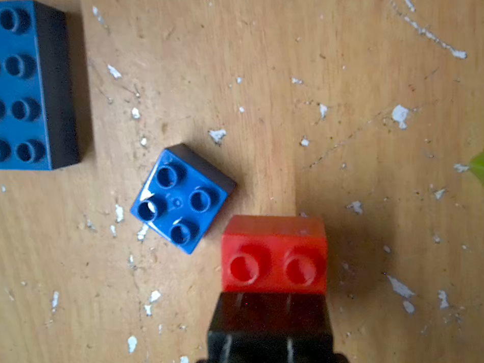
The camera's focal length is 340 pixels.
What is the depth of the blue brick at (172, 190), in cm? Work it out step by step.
Actual span ~ 3.1 cm
Edges: (149, 174), (214, 219)
Apparent span = sqrt((214 - 149)**2 + (219 - 174)**2) = 79 px
Distance from the camera = focal length * actual span / apparent span = 340 * 3.1 / 79 = 13.3 cm
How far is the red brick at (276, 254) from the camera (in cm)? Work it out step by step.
Actual span ~ 3.1 cm
Edges: (221, 253), (327, 256)
Apparent span = sqrt((327 - 221)**2 + (256 - 253)**2) = 106 px
Distance from the camera = focal length * actual span / apparent span = 340 * 3.1 / 106 = 9.9 cm
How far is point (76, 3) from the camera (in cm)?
14.8
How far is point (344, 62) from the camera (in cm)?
14.0
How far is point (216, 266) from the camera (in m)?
0.165
